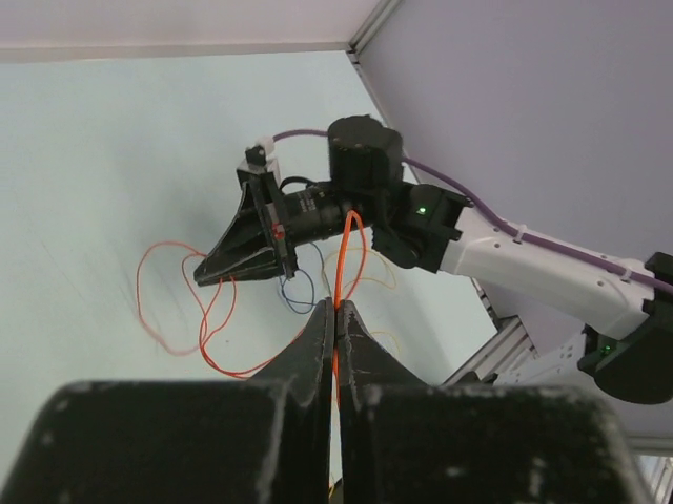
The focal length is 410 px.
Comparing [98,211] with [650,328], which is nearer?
[650,328]

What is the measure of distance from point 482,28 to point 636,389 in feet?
2.22

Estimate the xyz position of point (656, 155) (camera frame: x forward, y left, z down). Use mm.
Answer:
(652, -507, -159)

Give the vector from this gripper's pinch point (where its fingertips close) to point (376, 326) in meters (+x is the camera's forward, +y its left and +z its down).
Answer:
(0.559, -0.065, 0.104)

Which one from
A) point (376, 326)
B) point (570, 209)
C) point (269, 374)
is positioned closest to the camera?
point (269, 374)

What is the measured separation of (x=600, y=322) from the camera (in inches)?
14.82

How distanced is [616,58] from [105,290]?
0.82m

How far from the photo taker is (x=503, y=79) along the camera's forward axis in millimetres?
773

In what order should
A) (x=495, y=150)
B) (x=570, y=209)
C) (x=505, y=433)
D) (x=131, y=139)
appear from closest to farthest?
(x=505, y=433)
(x=131, y=139)
(x=570, y=209)
(x=495, y=150)

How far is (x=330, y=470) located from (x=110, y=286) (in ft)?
1.68

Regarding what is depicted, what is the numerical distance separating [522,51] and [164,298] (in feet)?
2.40

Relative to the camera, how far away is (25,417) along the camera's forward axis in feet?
1.39

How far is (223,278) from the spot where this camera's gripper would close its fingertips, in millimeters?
271

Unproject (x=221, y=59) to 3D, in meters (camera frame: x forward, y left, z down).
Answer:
(0.719, 0.209, -0.346)

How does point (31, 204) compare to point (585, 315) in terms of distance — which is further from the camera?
point (31, 204)

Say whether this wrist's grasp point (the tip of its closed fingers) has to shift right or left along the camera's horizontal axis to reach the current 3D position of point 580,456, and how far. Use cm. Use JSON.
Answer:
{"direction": "right", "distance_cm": 2.0}

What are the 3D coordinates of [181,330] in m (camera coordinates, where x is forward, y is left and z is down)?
(0.535, 0.207, 0.098)

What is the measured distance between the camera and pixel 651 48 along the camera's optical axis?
0.61m

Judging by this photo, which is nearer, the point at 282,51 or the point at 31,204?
the point at 31,204

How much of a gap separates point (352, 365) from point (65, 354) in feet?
1.63

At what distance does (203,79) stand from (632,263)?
0.66 metres

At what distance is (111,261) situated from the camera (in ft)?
1.70

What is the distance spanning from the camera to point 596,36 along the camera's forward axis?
654 millimetres

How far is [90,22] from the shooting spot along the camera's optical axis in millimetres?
567

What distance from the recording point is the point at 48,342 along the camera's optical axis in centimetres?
45.5

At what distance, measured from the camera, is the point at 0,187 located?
0.48 meters

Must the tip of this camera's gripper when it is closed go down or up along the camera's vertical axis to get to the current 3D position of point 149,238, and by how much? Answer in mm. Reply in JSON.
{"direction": "up", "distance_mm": 40}
